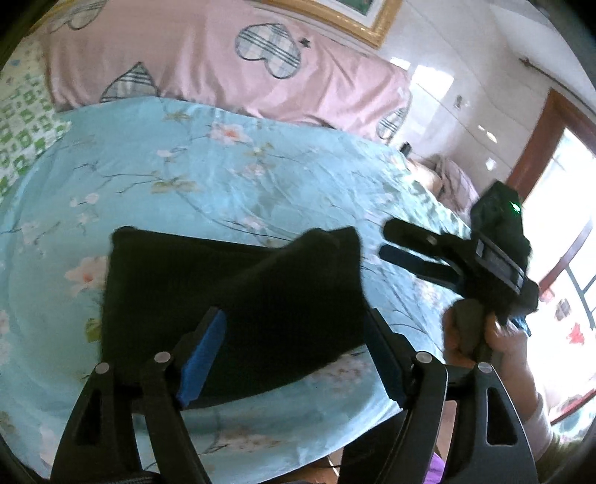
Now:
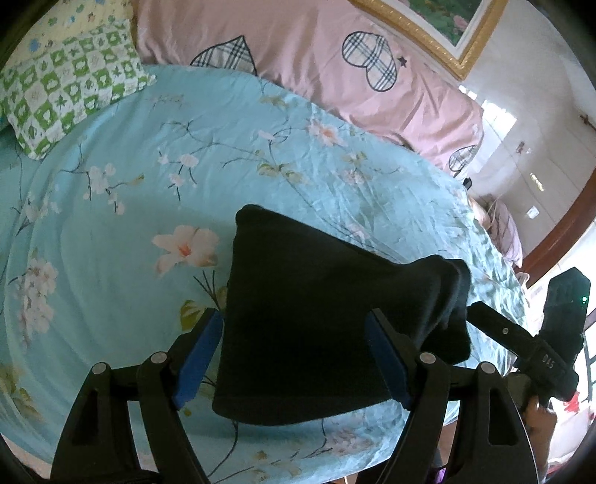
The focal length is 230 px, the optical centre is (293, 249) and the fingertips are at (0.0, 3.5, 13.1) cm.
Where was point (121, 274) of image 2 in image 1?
[47, 307]
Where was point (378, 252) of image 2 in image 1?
[274, 239]
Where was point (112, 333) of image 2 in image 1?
[45, 353]
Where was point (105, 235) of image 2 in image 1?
[36, 278]
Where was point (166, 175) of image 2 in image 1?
[75, 216]
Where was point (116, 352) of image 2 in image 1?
[48, 367]
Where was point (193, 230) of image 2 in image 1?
[94, 259]
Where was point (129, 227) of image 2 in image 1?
[50, 268]
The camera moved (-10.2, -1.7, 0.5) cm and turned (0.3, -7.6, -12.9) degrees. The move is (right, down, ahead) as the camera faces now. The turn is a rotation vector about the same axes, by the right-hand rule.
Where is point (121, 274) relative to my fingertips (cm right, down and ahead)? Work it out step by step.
Same point in image 1: (47, 307)
Lens distortion: too large to triangulate
Depth by eye ~ 15.7 cm
Right of the camera ~ -14.8 cm
Down from the camera ~ 2.1 cm
From the fingertips = (right, down, depth) - fingertips = (-14.8, 2.1, 15.7) - (0.0, 3.5, 13.1) = (-14.8, -1.4, 2.6) cm
If I closed now, would that point be between the fingertips? no
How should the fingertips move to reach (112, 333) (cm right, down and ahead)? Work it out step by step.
Same point in image 1: (45, 353)
Lens distortion: too large to triangulate
Depth by eye ~ 12.5 cm
Right of the camera ~ -13.7 cm
Down from the camera ~ 6.3 cm
From the fingertips = (right, down, depth) - fingertips = (-13.7, 6.3, 12.5) - (0.0, 3.5, 13.1) = (-13.7, 2.8, -0.6) cm
If I closed now, would that point be between the fingertips? no
